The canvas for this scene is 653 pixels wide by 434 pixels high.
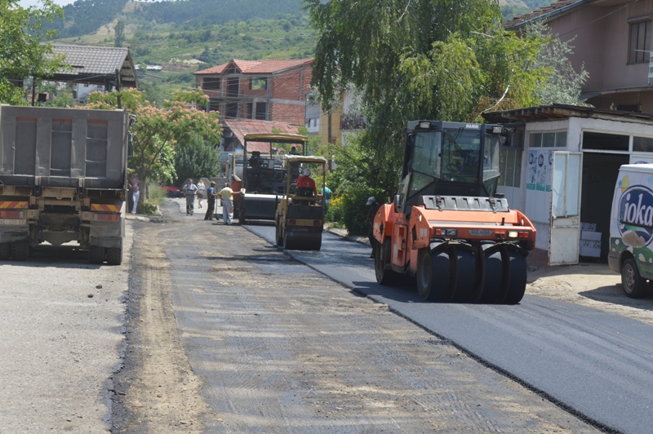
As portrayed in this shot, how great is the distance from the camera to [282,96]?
3118 inches

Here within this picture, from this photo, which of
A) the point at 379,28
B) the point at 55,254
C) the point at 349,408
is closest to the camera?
the point at 349,408

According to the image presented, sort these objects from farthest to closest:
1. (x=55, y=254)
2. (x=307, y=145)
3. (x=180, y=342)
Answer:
1. (x=307, y=145)
2. (x=55, y=254)
3. (x=180, y=342)

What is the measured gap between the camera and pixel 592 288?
50.6 feet

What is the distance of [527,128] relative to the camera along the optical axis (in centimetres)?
1903

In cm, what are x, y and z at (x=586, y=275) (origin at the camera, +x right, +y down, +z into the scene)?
(532, 119, 1650)

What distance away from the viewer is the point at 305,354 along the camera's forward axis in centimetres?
859

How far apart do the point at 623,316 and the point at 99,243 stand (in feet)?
31.6

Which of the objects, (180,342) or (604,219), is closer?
(180,342)

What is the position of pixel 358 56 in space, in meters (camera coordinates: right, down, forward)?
(0.86, -4.27, 21.47)

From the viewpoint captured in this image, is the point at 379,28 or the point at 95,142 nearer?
the point at 95,142

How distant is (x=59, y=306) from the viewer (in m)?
10.7

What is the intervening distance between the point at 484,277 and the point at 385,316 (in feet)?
6.76

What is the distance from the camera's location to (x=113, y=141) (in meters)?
16.0

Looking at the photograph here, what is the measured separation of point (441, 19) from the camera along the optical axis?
21312mm

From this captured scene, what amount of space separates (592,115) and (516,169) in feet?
10.2

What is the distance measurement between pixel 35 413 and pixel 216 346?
3.07m

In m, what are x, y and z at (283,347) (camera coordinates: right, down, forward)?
(-0.47, 1.44, 8.93)

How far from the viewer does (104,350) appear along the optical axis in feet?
27.1

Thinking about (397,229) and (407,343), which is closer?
(407,343)

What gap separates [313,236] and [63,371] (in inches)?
571

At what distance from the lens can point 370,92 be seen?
71.7 feet

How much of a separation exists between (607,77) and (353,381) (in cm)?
2397
